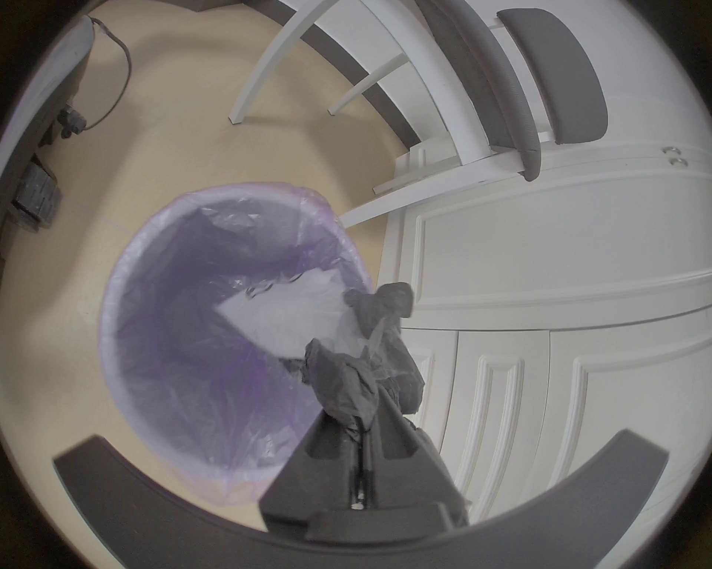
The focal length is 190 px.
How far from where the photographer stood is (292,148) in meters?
0.418

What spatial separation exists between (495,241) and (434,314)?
227mm

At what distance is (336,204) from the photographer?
520mm

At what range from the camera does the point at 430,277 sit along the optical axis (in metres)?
0.478

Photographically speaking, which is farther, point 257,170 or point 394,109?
point 394,109

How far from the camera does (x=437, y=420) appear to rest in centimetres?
33.1

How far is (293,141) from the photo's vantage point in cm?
42.0

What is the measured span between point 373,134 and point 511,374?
37.57 inches

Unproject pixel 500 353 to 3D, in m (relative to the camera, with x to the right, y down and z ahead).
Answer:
(0.276, 0.131, 0.301)

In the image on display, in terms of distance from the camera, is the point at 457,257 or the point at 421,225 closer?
the point at 457,257

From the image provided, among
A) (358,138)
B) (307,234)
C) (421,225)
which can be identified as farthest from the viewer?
(358,138)

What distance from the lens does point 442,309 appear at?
423mm

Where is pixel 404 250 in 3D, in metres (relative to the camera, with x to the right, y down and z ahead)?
(0.147, -0.106, 0.570)

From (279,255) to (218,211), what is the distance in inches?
2.71

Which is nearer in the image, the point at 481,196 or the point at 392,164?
the point at 481,196

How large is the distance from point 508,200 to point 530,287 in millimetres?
237

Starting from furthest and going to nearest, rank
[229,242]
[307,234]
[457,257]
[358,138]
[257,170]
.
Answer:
[358,138] > [457,257] > [257,170] > [307,234] > [229,242]

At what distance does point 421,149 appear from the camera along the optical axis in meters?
0.699

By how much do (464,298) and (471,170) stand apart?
288mm

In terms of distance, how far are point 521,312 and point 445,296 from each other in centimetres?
17.2

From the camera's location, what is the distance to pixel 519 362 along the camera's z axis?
271mm

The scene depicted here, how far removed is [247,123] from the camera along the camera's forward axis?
327 mm

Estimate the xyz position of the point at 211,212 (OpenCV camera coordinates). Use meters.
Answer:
(-0.098, -0.049, 0.108)
